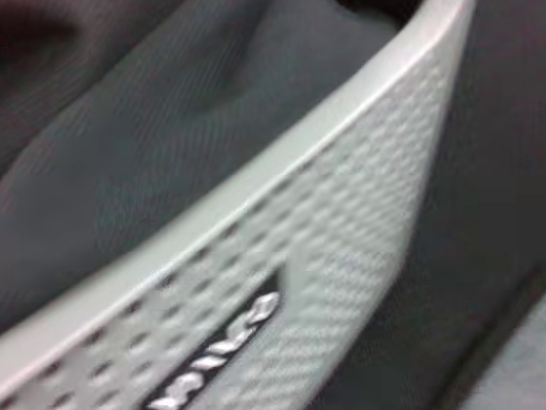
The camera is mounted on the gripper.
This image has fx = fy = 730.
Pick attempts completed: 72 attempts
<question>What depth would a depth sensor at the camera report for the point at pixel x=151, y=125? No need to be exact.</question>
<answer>15 centimetres</answer>
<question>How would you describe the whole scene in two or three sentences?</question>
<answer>A pale grey piece with a smooth rim and a dimpled, ridged surface runs diagonally from the lower left to the upper right. Dark grey material that looks like fabric lies on both sides of it. The view is very close and out of focus, so the raised lettering near the bottom is hard to read.</answer>
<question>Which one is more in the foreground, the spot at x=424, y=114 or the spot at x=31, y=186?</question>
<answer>the spot at x=31, y=186</answer>
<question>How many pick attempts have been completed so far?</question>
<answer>72 attempts</answer>
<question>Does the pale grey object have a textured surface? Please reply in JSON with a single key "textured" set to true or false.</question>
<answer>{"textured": true}</answer>
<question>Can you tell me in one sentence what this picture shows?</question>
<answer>It is a blurry close-up of a pale grey, textured object with raised lettering on a dark patch, set against dark, fabric-like material.</answer>
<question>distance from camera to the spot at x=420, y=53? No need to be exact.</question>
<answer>19 centimetres</answer>
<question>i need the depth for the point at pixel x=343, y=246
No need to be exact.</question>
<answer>21 centimetres</answer>
